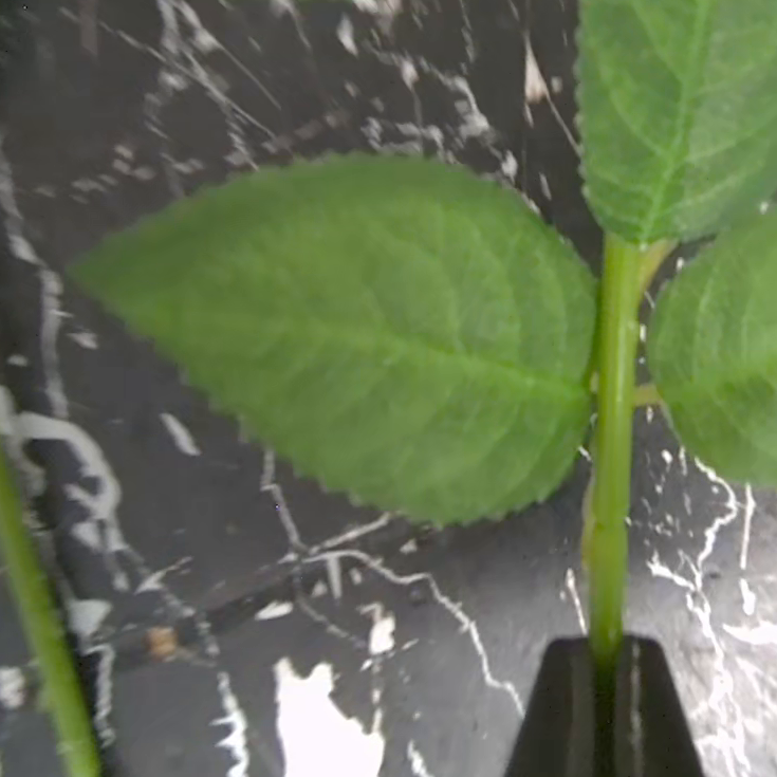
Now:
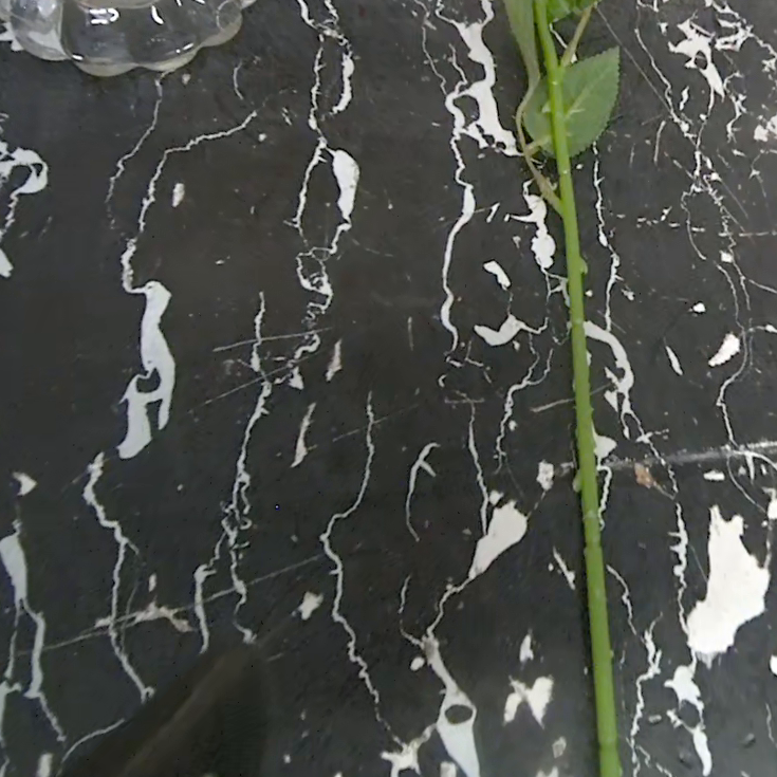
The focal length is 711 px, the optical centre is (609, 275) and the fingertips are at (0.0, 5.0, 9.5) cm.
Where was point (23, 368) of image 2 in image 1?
out of view
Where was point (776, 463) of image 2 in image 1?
[377, 559]
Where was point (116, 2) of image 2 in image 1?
out of view
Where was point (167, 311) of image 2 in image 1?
out of view
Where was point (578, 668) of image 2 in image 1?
out of view
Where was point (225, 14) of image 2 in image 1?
out of view
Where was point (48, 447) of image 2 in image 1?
out of view
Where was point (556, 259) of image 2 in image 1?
out of view
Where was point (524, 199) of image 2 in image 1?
out of view
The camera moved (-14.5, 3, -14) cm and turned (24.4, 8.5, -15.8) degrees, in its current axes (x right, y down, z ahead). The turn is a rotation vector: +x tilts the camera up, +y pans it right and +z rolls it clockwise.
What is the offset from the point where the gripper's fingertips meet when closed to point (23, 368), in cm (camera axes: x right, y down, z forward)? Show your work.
Match in image 1: out of view, so can't triangulate
Depth by eye ~ 21.0 cm
Right of the camera = (x - centre x) * depth / focal length = (23 - 609) * 21.0 / 711 = -17.3 cm
Down from the camera = (y - centre y) * depth / focal length = (368 - 275) * 21.0 / 711 = 2.7 cm
From the fingertips = (right, down, depth) - fingertips = (-17.3, 2.7, 21.0) - (0.0, 5.0, 9.5) = (-17.3, -2.3, 11.5) cm
Is that point where the fingertips would close? no
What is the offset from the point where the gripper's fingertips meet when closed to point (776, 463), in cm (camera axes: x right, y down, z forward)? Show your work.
Match in image 1: (377, 559)
Lens distortion: small
Corrected for the turn = (377, 559) rotated by (-24.4, -8.5, 15.8) degrees = (0, 922)
Shift in x = 0 - 776 = -776 px
Pixels from centre = 0 - 609 = -609 px
Depth = (focal length * move right - pixels from centre * move ahead) / shift = (711 * (-14.5) - (-609) * (-14)) / (-776) = (-10309.5 - 8526) / (-776) = -18835.5 / (-776) = 24.3 cm
Right of the camera ~ 5.7 cm
Down from the camera ~ 6.0 cm
From the fingertips = (right, down, depth) - fingertips = (5.7, 6.0, 24.3) - (0.0, 5.0, 9.5) = (5.7, 1.0, 14.8) cm
Is that point where the fingertips would close? no
